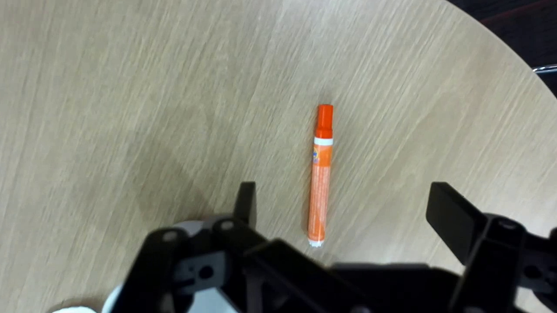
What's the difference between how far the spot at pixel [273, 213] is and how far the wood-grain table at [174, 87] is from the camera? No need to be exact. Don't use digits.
Four centimetres
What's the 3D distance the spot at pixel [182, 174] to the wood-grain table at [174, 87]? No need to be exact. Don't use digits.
Seven centimetres
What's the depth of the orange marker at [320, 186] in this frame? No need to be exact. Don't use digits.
Twenty-eight centimetres
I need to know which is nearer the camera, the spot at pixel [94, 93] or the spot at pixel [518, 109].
The spot at pixel [94, 93]
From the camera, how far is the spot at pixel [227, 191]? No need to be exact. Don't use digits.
Twenty-nine centimetres
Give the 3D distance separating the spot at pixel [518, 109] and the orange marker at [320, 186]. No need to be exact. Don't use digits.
Twenty centimetres
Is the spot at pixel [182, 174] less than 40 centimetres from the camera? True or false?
True
